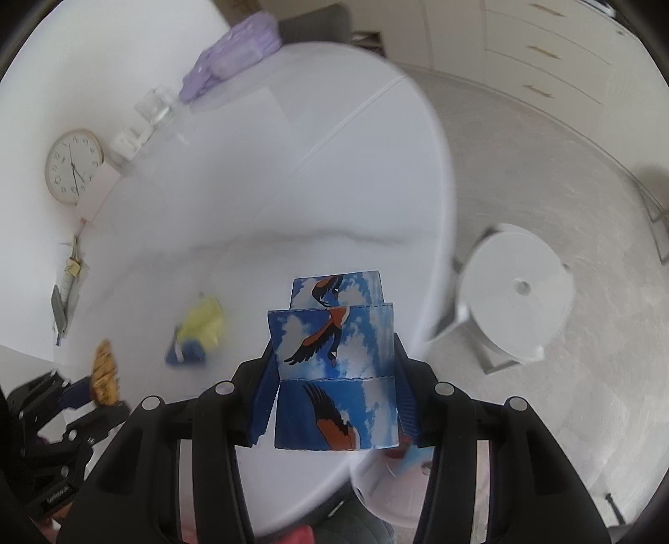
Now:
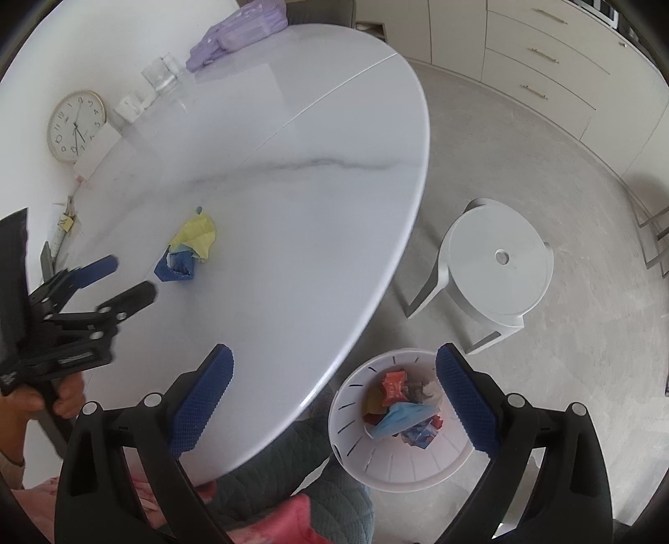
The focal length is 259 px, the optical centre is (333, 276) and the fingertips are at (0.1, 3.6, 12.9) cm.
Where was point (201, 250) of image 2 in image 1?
[208, 341]
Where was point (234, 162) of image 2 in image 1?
[236, 227]
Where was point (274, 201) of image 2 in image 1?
[283, 283]
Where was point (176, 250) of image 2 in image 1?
[182, 339]
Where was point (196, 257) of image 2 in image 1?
[204, 347]
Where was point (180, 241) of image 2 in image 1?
[186, 331]
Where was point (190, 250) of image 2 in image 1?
[197, 341]
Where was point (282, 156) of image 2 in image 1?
[287, 224]
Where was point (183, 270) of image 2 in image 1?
[194, 356]
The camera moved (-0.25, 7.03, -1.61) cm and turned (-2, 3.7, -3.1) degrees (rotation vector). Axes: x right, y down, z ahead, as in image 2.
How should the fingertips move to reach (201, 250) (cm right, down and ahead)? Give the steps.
In image 1: (208, 341)
Lens distortion: too large to triangulate
Depth ≈ 22.5 cm
Right of the camera ≈ -12.8 cm
Down from the camera ≈ -2.4 cm
Offset = (right, down, depth) - fingertips = (-12.8, -2.4, 22.5) - (0.1, 3.6, 12.9) = (-12.9, -6.0, 9.6) cm
Between the fingers? no
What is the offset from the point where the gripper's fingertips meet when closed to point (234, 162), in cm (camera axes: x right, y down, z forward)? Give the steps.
In image 1: (236, 227)
Lens distortion: too large to triangulate
Depth ≈ 28.3 cm
Right of the camera ≈ -12.4 cm
Down from the camera ≈ -14.2 cm
Offset = (right, down, depth) - fingertips = (-12.4, -14.2, 28.3) - (0.1, 3.6, 12.9) = (-12.5, -17.8, 15.4) cm
Between the fingers? no
